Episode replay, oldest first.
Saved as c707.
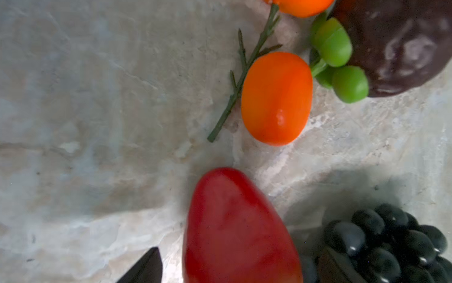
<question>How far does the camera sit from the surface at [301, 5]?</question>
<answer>Looks like 8.9 cm.</answer>
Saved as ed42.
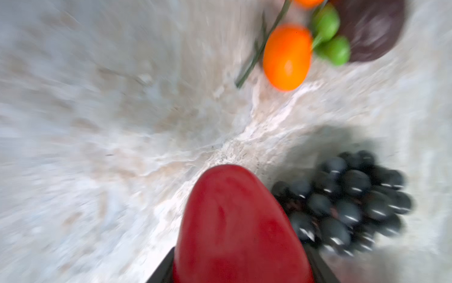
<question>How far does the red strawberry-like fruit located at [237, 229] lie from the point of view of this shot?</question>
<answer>It's roughly 7.6 cm from the lens.</answer>
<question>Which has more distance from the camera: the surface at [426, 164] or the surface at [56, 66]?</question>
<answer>I think the surface at [426, 164].</answer>
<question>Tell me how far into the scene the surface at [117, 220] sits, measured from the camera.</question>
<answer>I'd say 15.8 cm.</answer>
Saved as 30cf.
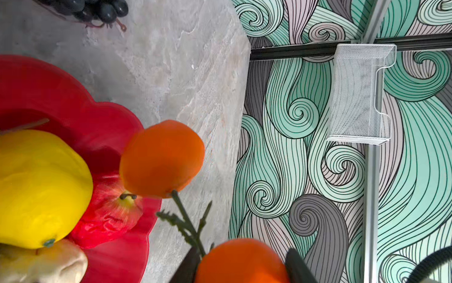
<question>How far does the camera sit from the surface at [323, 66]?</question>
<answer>Close to 69.4 cm.</answer>
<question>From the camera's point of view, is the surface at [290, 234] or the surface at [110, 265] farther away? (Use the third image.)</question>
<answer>The surface at [290, 234], it's more distant.</answer>
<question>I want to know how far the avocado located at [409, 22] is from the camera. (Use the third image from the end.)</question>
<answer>7.7 cm.</answer>
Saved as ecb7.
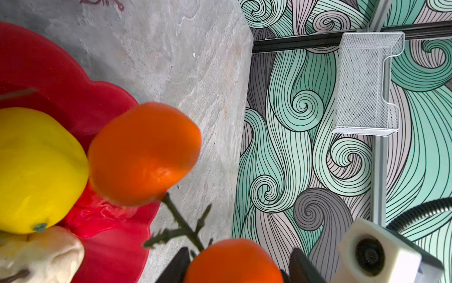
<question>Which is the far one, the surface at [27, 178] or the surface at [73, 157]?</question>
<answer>The surface at [73, 157] is farther.</answer>
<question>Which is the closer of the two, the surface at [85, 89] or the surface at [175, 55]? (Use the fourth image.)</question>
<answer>The surface at [85, 89] is closest.</answer>
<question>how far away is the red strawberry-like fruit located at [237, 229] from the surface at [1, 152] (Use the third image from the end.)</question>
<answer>roughly 16.3 cm</answer>
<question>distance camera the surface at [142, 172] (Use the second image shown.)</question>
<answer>The surface at [142, 172] sits about 15.9 cm away.</answer>
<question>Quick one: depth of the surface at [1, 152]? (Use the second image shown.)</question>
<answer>It's roughly 14.1 cm from the lens.</answer>
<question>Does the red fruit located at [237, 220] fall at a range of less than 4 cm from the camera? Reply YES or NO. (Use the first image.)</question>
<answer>NO</answer>
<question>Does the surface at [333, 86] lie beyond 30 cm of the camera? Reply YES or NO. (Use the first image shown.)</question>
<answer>NO</answer>
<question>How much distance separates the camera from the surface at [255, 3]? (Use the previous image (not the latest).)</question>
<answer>Around 59.2 cm.</answer>
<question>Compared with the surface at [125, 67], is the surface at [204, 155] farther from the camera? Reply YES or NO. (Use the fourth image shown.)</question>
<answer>YES</answer>
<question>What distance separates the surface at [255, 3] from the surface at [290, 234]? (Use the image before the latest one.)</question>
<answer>Estimated: 67.2 cm.</answer>
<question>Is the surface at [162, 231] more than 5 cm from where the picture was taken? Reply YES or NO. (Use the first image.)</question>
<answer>YES</answer>
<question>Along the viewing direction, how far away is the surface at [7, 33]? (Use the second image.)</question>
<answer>Approximately 13.5 cm.</answer>
